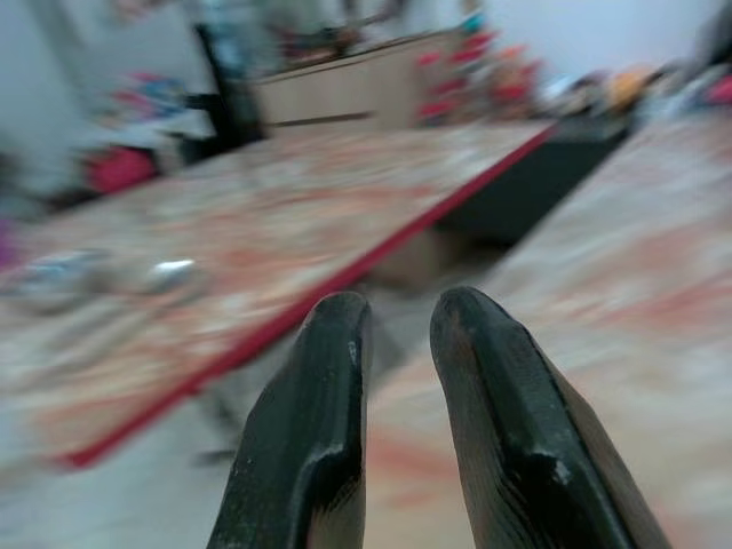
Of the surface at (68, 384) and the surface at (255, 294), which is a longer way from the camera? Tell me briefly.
the surface at (255, 294)
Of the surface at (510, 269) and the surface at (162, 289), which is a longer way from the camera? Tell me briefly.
the surface at (162, 289)
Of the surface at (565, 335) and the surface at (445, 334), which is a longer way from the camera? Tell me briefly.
the surface at (565, 335)
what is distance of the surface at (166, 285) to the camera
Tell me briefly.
Looks like 500mm.
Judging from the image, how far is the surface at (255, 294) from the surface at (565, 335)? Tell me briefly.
Roughly 292mm in a straight line.
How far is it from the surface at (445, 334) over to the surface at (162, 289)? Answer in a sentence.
It's about 467mm.
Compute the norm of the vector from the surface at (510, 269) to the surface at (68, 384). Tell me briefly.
Close to 367mm.
